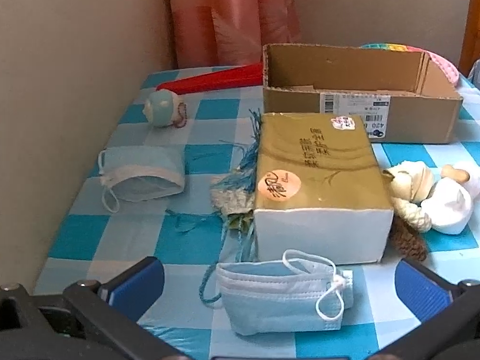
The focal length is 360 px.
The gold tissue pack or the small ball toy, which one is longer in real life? The gold tissue pack
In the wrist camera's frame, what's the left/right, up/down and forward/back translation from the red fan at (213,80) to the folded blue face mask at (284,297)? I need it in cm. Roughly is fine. 10 cm to the right, 21 cm down, 31 cm back
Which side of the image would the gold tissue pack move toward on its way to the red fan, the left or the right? Left
